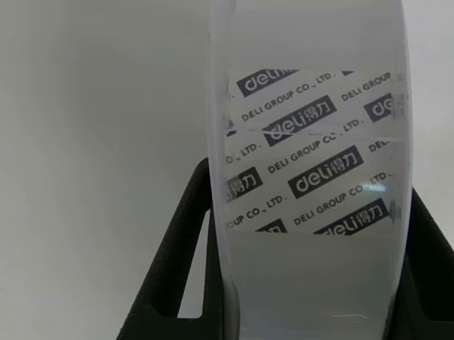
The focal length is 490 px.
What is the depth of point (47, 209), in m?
0.20
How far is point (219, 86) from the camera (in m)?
0.08
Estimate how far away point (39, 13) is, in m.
0.19
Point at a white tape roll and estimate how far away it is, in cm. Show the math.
Pixel: (308, 76)
Endpoints: (210, 173), (410, 173)
Size in the image = 410 - 210 = 200 px
Physical size ~ 3.3 cm
Depth = focal length * physical size / size in the image = 490 * 3.3 / 200 = 8.1 cm
